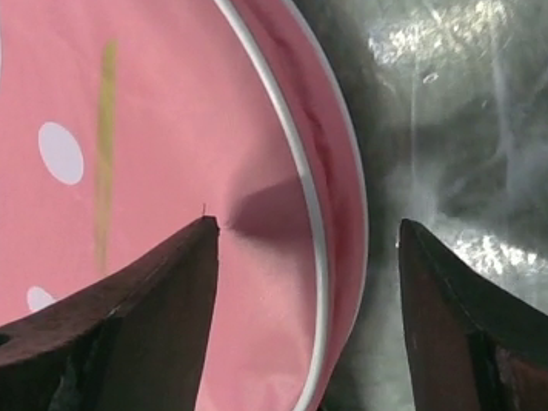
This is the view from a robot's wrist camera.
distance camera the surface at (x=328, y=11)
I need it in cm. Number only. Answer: 14.7
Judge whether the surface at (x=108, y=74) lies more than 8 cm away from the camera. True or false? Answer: True.
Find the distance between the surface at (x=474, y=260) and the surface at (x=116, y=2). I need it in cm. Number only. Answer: 11.1
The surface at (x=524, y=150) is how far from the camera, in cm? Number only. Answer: 13.2
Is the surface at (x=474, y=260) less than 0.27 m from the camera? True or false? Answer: True.
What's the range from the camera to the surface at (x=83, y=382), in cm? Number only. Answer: 7.3
